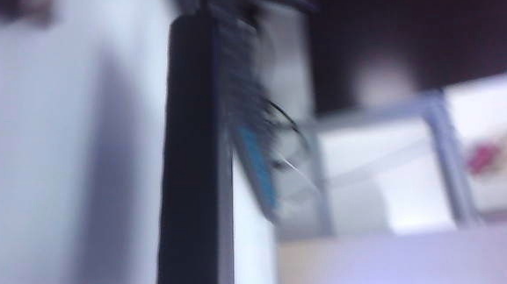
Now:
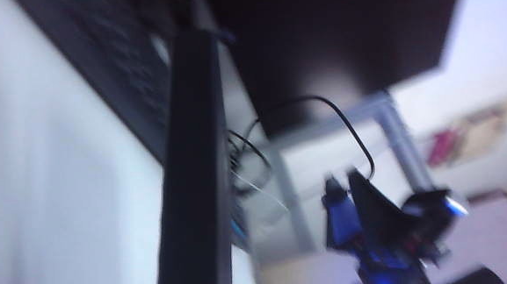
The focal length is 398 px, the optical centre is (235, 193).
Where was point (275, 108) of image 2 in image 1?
[329, 86]
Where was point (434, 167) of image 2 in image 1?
[468, 180]
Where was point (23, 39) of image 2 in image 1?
out of view
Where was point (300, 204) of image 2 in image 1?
[330, 190]
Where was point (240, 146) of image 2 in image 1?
[280, 122]
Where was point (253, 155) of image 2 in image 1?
[292, 133]
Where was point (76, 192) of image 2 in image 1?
[153, 123]
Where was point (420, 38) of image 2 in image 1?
[495, 40]
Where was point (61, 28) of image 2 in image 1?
out of view
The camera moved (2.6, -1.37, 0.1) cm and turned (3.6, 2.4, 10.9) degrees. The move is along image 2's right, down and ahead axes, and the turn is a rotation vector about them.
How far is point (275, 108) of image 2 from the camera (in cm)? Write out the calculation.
In image 1: (329, 86)
Lens distortion: small
With the camera's turn undone = (329, 86) rotated by (-3.6, -2.4, -10.9) degrees = (291, 99)
Disparity in x = 291 - 275 = 16 px
Pixels from centre = 291 - 235 = 56 px
Depth = (focal length * move right - pixels from centre * move ahead) / disparity = (398 * 2.6 - 56 * 0.1) / 16 = (1034.8 - 5.6) / 16 = 1029.2 / 16 = 64.3 cm
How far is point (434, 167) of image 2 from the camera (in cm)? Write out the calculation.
In image 1: (468, 180)
Lens distortion: small
With the camera's turn undone = (468, 180) rotated by (-3.6, -2.4, -10.9) degrees = (441, 164)
Disparity in x = 441 - 434 = 7 px, too small to triangulate
Depth by eye ≈ 146.0 cm
